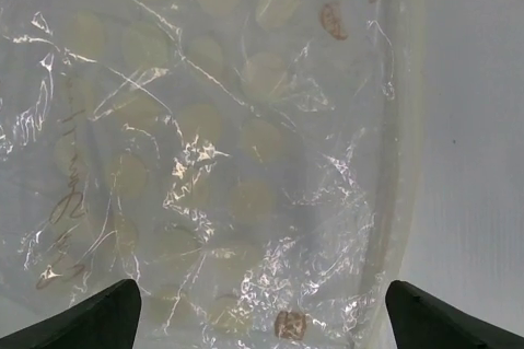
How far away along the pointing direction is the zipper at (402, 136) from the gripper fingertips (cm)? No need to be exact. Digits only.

15

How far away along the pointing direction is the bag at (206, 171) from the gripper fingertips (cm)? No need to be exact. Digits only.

13

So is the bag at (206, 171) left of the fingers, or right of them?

left

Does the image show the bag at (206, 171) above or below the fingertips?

above

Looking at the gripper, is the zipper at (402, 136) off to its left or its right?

right

